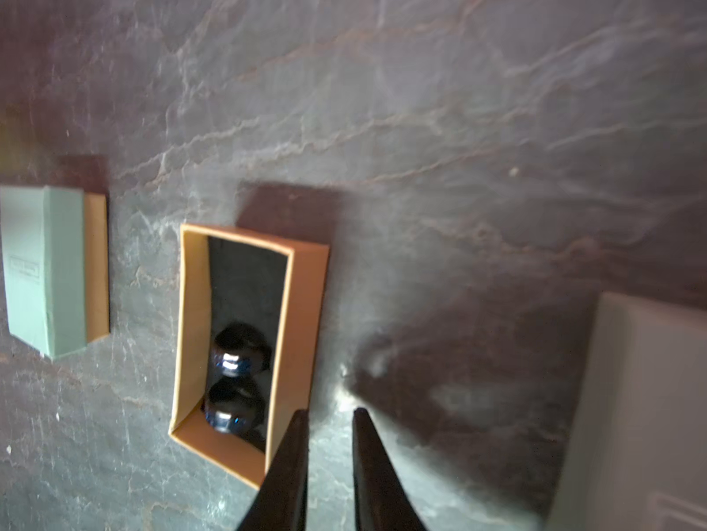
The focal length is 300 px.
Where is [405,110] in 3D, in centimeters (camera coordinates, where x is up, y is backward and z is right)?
(4.6, -9.6, 1.6)

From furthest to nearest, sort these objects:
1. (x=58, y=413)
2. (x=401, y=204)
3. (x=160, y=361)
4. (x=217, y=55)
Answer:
(x=58, y=413)
(x=160, y=361)
(x=217, y=55)
(x=401, y=204)

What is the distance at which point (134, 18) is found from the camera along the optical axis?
135mm

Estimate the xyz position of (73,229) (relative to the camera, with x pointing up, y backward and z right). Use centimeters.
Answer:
(1.7, -13.8, -14.3)

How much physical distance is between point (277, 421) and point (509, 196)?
9.4 cm

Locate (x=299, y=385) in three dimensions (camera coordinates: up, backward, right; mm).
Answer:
(-39, -105, -19)

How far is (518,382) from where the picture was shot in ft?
0.301

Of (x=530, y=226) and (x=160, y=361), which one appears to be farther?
(x=160, y=361)

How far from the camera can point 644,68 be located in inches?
3.02

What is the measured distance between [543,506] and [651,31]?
0.118m

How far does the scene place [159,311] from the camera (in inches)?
5.74

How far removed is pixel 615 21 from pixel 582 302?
0.212 feet

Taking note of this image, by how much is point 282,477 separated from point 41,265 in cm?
15.6

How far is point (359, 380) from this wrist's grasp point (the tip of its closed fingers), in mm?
20

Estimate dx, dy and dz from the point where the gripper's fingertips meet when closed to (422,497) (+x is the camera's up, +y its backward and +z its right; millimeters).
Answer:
(-24, -9, 32)

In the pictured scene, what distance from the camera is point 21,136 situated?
183 mm

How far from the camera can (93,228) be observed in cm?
14.7

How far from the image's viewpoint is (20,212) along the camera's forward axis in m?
0.134

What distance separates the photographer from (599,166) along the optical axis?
0.266ft

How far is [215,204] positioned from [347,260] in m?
0.066

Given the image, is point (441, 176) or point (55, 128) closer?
point (441, 176)

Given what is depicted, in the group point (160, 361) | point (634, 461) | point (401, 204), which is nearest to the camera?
point (634, 461)

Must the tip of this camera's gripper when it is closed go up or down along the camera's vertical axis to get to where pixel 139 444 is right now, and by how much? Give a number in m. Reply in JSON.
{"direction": "down", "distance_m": 0.046}

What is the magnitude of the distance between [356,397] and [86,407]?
0.628 ft

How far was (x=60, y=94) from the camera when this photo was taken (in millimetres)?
163

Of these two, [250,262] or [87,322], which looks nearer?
[250,262]

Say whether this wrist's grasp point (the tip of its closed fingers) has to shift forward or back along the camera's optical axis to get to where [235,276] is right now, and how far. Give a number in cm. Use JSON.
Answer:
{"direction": "forward", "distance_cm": 2.8}
